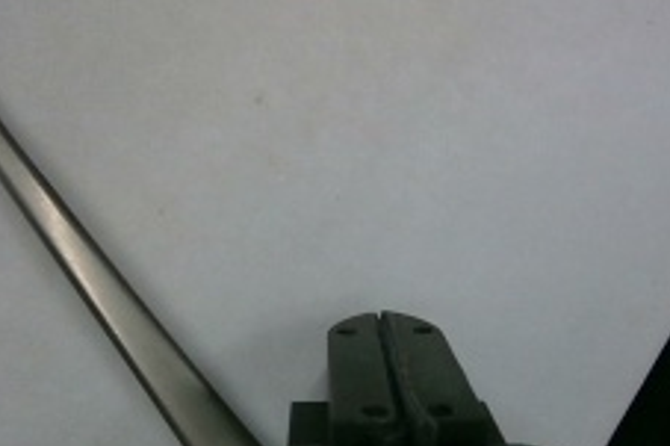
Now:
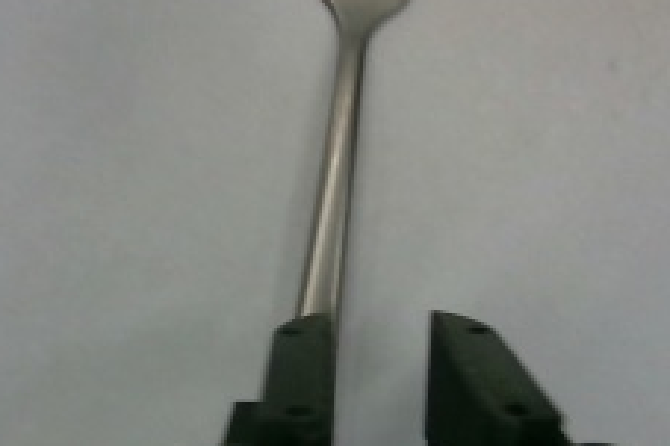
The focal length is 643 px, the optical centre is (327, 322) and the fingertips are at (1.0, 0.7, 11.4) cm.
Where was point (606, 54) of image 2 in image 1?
[250, 88]
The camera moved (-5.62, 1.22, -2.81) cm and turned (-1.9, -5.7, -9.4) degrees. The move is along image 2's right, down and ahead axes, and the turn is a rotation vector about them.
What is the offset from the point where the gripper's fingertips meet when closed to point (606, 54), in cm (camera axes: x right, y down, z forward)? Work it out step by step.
In image 1: (250, 88)
Lens distortion: small
Corrected for the turn = (250, 88) rotated by (1.9, 5.7, 9.4) degrees = (355, 60)
Shift in x = 355 - 606 = -251 px
Pixels from centre = 355 - 327 = 28 px
Depth = (focal length × move right - pixels from centre × move ahead) / shift = (643 × (-5.62) - 28 × (-2.81)) / (-251) = (-3613.66 - (-78.68)) / (-251) = -3534.98 / (-251) = 14.1 cm
Right of the camera = (x - centre x) × depth / focal length = (606 - 327) × 14.1 / 643 = 6.1 cm
Down from the camera = (y - centre y) × depth / focal length = (54 - 322) × 14.1 / 643 = -5.9 cm
Offset = (right, down, depth) - fingertips = (6.1, -5.9, 14.1) - (1.0, 0.7, 11.4) = (5.1, -6.6, 2.7) cm
Between the fingers? no
